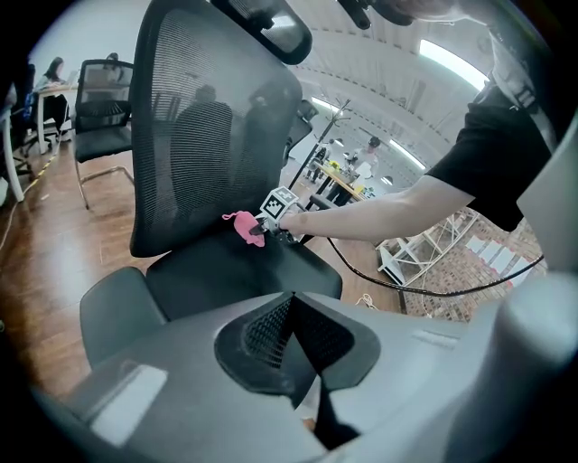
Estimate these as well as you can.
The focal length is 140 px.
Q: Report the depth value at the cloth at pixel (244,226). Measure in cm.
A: ~41.6 cm
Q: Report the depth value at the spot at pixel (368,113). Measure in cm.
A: ~290.5 cm
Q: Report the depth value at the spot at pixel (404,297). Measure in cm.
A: ~153.8 cm
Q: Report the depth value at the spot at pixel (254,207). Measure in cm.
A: ~43.4 cm
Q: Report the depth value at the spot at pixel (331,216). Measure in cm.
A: ~32.1 cm
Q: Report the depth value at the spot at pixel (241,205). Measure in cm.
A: ~38.0 cm
